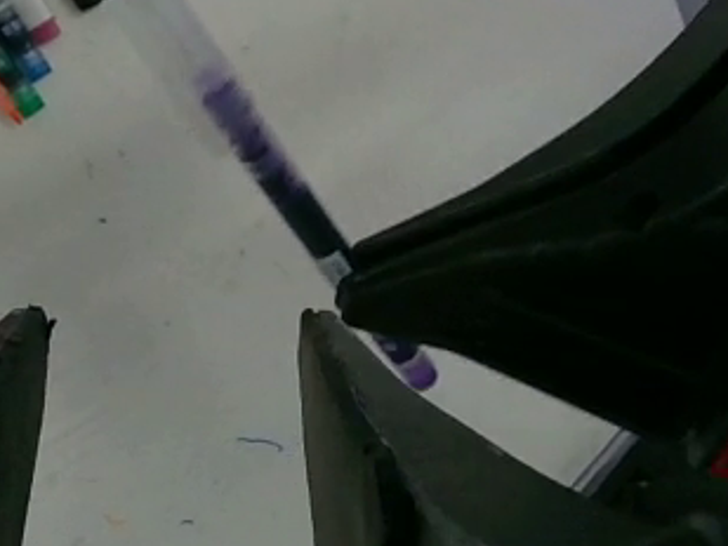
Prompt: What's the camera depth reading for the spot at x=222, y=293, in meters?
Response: About 0.378 m

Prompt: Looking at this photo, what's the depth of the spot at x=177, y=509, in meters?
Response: About 0.360 m

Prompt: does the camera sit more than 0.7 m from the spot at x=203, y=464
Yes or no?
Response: No

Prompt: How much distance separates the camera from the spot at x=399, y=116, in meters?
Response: About 0.454 m

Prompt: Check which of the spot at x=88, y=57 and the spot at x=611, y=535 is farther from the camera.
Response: The spot at x=88, y=57

